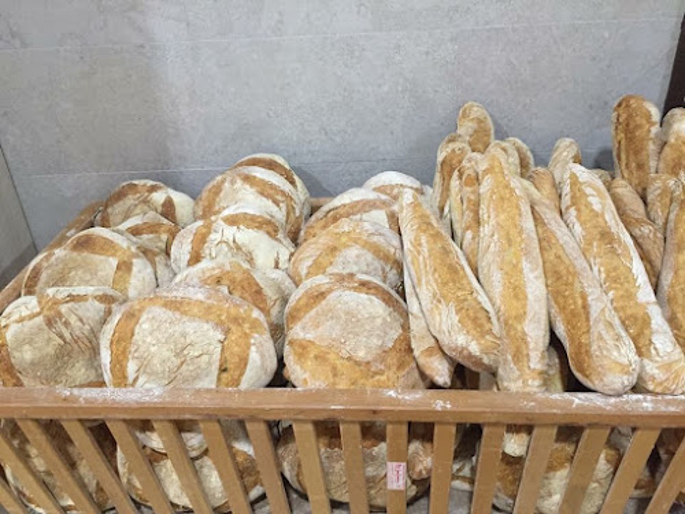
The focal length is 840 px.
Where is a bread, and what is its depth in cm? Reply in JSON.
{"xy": [511, 276], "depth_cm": 130.7}
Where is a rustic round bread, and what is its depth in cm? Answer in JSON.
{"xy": [348, 335], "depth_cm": 134.7}
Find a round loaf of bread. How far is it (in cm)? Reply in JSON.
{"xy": [93, 265], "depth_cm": 160.5}
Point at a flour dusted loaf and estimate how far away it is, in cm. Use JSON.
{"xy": [448, 289], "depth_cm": 130.1}
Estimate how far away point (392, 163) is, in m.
1.99
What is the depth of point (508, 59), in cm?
184.5
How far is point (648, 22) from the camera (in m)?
1.79
